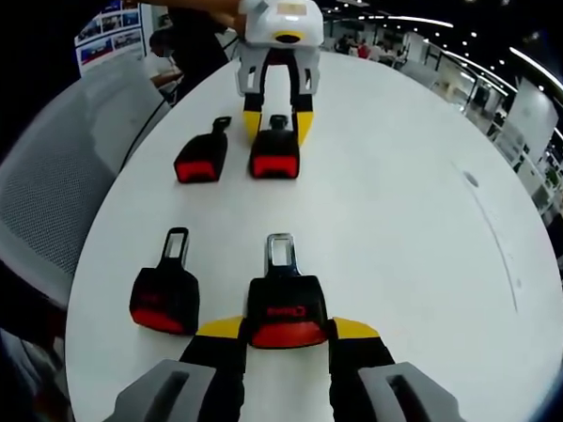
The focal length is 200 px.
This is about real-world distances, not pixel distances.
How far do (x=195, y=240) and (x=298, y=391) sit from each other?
15.0 centimetres

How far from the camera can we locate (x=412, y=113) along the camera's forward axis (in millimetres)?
401

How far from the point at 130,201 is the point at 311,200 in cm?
21.5

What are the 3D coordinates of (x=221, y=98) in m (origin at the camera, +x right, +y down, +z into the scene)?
(-0.131, -0.251, 0.376)

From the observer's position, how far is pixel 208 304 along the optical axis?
132mm

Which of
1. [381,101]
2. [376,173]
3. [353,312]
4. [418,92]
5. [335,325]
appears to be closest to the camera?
[335,325]

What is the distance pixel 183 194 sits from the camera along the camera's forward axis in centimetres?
20.0

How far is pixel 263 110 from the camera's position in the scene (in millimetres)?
325

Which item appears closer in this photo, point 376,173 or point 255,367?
point 255,367

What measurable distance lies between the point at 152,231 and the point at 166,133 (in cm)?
20.7

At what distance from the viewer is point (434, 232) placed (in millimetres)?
176

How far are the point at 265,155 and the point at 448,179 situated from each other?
11.49 inches

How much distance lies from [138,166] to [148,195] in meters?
0.08

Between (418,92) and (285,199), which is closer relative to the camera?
(285,199)

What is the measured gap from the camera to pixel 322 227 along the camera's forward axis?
0.18 meters

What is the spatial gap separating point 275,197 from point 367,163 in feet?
0.45

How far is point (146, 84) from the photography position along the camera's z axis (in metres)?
0.29

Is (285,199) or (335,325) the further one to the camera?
(285,199)

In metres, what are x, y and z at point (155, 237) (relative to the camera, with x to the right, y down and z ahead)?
(-0.123, 0.024, 0.166)

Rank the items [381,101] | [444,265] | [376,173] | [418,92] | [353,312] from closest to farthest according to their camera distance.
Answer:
1. [353,312]
2. [444,265]
3. [376,173]
4. [381,101]
5. [418,92]

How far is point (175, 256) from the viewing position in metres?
0.15

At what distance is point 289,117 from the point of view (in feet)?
1.01

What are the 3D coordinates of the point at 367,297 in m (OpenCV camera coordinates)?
(0.069, 0.068, 0.138)
